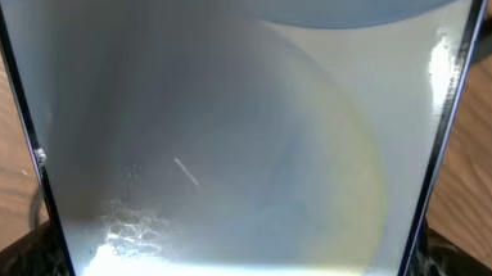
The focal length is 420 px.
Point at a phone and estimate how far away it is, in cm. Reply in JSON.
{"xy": [237, 7], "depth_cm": 6.4}
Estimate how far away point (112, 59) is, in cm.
6.8
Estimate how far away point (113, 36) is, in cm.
6.7
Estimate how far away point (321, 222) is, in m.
0.08
